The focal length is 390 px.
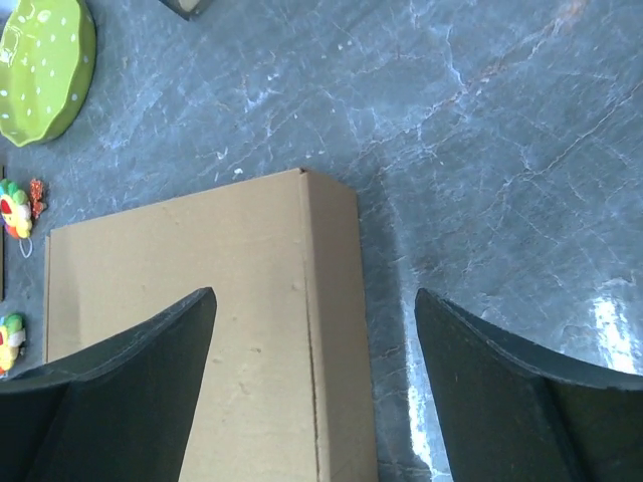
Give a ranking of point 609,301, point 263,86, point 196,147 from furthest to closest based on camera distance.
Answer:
1. point 196,147
2. point 263,86
3. point 609,301

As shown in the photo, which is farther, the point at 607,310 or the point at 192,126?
the point at 192,126

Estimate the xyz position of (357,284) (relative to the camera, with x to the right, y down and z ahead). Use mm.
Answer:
(23, 26, 240)

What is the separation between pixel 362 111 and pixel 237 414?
0.198 metres

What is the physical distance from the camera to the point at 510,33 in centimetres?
21.4

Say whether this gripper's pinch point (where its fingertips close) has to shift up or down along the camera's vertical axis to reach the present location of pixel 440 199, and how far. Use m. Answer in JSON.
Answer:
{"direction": "up", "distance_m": 0.045}

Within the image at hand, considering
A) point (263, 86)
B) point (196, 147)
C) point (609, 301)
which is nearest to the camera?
point (609, 301)

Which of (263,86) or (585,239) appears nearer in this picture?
(585,239)

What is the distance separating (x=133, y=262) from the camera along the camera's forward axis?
0.878 feet

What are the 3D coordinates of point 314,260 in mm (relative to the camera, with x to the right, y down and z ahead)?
(-2, 9, 201)

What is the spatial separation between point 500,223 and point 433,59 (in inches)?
4.21

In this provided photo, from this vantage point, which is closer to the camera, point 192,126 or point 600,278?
point 600,278

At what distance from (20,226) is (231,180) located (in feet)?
1.050

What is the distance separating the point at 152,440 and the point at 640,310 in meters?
0.206

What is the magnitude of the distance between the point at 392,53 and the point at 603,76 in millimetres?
116

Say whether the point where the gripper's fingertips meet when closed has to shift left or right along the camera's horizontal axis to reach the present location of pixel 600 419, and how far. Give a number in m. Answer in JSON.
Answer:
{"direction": "right", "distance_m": 0.040}

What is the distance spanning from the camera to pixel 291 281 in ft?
0.664

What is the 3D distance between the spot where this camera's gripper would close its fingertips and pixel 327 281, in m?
0.060

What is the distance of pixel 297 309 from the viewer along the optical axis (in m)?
0.200

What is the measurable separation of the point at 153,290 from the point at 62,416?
0.207 meters

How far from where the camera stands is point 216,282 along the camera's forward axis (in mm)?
228

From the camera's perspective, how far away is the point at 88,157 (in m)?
0.416

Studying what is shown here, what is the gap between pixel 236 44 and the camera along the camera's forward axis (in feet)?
1.045

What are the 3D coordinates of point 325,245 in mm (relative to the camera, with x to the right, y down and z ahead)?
(3, 2, 212)

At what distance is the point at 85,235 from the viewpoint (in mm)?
300

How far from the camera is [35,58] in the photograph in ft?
1.555

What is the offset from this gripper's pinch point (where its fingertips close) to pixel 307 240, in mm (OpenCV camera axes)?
(-4, -22, 52)
